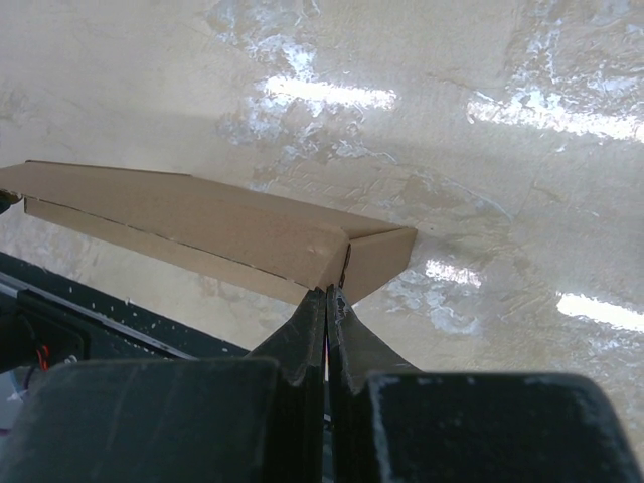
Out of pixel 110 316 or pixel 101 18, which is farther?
pixel 110 316

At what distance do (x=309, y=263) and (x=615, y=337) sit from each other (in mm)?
201

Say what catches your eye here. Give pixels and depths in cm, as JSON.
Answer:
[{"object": "box", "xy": [202, 215], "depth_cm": 17.5}]

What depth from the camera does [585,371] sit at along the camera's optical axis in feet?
0.791

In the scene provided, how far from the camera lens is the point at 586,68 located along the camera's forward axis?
216 mm

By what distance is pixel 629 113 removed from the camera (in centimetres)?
21.1

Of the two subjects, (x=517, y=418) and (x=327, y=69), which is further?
(x=327, y=69)

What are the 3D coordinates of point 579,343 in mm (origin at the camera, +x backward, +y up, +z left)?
(-240, -59, -153)

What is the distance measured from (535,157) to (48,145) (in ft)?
1.498

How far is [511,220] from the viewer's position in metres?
0.244

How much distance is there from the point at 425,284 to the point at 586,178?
115mm

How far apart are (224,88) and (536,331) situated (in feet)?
0.939

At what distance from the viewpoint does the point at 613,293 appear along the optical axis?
22.8 cm

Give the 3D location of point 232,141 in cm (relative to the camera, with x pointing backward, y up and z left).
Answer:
(-31.7, 8.5, 7.8)

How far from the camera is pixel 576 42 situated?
21.6cm

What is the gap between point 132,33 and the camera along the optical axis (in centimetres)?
34.0

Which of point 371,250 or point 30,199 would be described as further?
point 30,199

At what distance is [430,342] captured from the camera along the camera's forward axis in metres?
0.278
